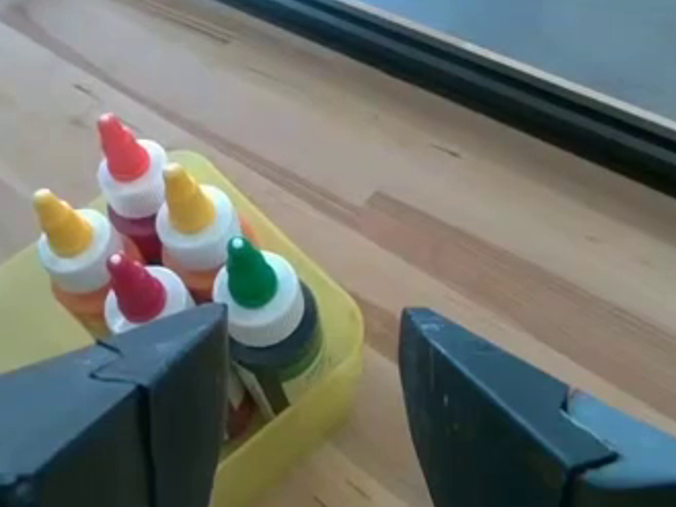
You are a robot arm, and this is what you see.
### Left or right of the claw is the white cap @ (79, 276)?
left

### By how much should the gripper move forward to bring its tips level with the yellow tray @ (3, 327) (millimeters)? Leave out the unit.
184

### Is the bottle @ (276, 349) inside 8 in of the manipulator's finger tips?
Yes.

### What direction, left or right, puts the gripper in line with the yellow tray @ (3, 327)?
left

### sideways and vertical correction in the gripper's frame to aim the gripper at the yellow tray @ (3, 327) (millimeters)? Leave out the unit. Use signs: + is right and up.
-134, -105

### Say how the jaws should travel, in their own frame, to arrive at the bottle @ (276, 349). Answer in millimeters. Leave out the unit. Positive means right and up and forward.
-5, -61, 93

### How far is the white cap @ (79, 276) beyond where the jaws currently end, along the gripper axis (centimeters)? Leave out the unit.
11.3

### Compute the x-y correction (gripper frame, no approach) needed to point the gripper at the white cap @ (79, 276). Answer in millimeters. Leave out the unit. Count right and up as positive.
-73, -43

